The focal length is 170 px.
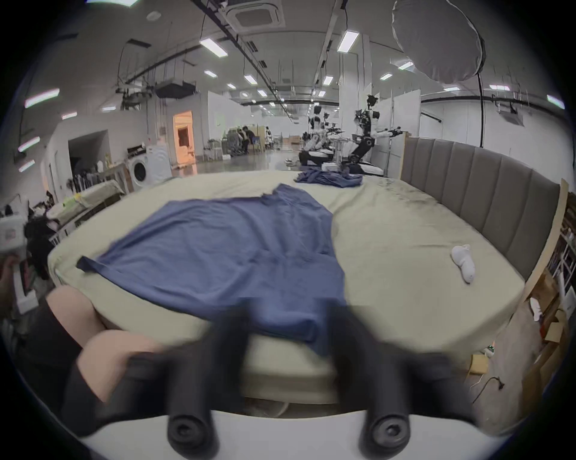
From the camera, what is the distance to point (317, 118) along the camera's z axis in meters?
3.487

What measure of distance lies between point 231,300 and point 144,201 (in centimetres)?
84.6

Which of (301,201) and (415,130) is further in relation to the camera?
(415,130)

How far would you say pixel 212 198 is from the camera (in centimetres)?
62.9

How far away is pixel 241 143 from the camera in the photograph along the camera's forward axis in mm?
6359

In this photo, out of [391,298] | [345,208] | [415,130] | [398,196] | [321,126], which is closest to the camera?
[391,298]

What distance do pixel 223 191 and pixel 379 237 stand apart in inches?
25.53

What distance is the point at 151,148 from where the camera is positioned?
6.480 ft

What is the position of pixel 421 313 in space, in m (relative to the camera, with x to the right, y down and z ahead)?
(0.216, 0.135, 0.200)

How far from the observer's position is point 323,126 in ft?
12.327

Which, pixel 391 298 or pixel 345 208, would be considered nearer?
pixel 391 298

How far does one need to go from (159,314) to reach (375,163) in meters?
4.516

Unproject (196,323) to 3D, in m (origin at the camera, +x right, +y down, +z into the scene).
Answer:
(-0.131, 0.134, 0.197)

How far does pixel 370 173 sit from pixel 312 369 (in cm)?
273.3

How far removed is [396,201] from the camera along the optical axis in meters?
0.641

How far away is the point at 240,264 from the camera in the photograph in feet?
1.002

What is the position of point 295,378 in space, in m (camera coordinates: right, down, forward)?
(0.008, 0.168, 0.145)

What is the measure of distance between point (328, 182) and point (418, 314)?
2.371ft

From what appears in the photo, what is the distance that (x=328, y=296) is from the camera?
0.244 m

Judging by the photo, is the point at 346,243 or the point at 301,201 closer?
the point at 346,243

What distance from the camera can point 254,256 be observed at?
0.328 metres

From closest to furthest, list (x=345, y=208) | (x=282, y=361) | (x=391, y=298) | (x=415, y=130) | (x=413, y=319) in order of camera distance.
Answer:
(x=282, y=361) < (x=413, y=319) < (x=391, y=298) < (x=345, y=208) < (x=415, y=130)

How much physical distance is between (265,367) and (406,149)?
1395mm
